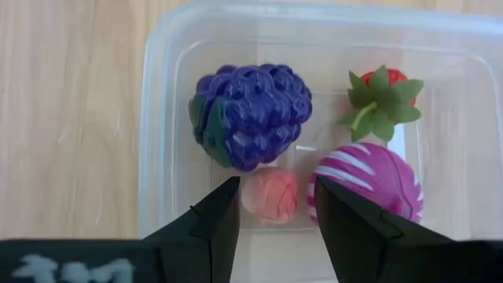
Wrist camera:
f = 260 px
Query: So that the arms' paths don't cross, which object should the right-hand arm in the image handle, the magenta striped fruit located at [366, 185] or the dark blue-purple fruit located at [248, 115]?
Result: the magenta striped fruit
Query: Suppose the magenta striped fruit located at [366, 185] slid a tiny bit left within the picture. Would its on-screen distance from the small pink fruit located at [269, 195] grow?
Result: no
